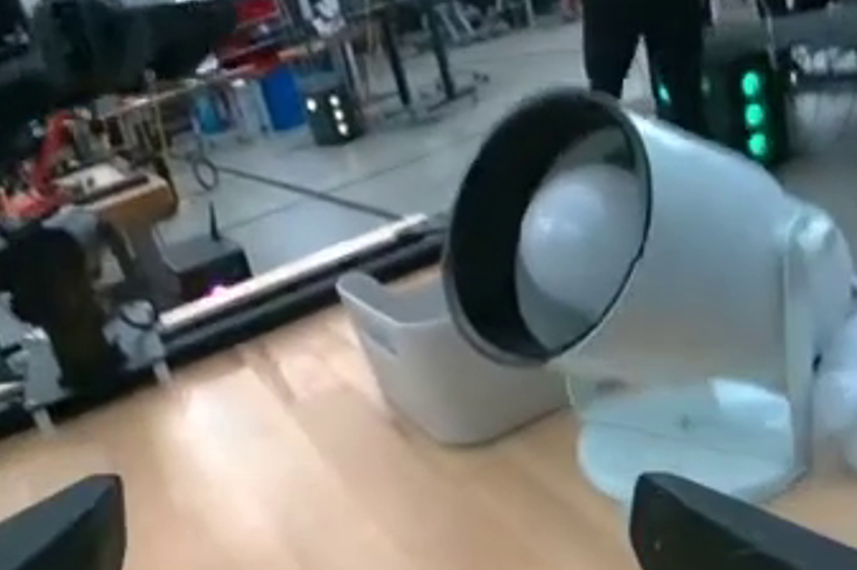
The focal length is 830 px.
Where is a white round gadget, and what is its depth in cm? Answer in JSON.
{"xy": [642, 271], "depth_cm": 28.9}
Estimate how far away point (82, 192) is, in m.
2.08
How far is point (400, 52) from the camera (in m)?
5.37
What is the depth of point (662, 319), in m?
0.31
